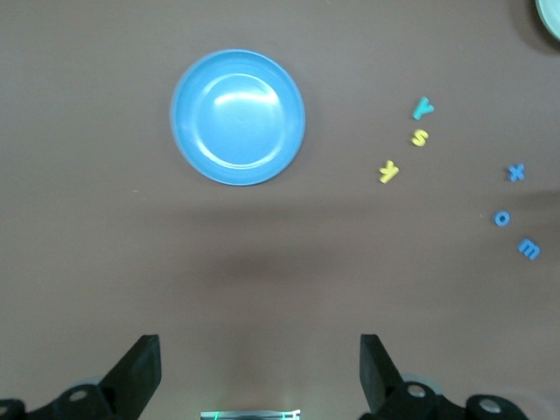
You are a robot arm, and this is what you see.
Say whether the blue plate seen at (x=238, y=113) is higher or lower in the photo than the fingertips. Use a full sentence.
The blue plate seen at (x=238, y=113) is higher in the photo.

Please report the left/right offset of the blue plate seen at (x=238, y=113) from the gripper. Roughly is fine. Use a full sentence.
The TCP must translate sideways to align with the blue plate seen at (x=238, y=113), by 0.06 m to the left.

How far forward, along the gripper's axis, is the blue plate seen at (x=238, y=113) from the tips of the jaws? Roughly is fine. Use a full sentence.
Looking down the gripper's axis, the fingertips are behind the blue plate seen at (x=238, y=113) by 0.38 m.

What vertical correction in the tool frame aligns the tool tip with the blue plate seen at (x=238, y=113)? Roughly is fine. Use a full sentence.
To bring the jaws onto the blue plate seen at (x=238, y=113) vertically in the wrist view, the gripper should travel 0.19 m up.

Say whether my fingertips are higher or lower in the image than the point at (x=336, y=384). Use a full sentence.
In the image, the fingertips appear higher than the point at (x=336, y=384).

